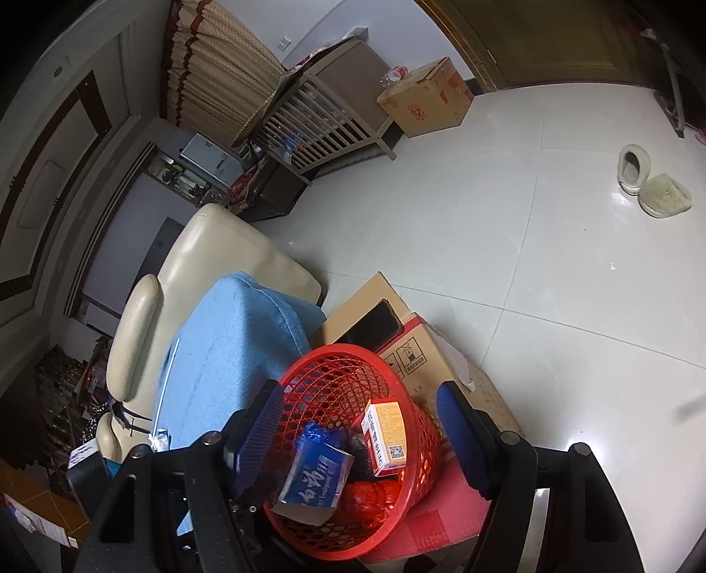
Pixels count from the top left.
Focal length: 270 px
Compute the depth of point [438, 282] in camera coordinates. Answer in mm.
964 mm
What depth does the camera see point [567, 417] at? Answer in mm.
486 mm
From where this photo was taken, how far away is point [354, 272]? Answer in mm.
1352 mm
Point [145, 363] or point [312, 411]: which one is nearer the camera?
point [312, 411]
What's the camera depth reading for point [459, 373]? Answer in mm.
364 mm
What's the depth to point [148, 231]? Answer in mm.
3424 mm
